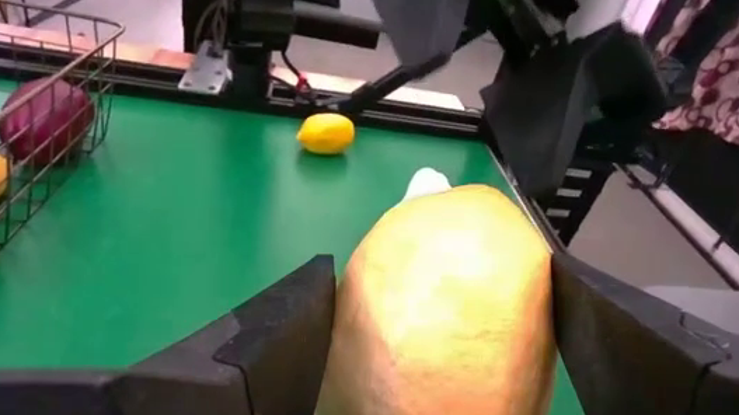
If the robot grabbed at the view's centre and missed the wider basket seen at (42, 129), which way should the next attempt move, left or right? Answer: left
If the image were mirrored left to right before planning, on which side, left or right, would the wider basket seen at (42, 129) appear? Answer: right
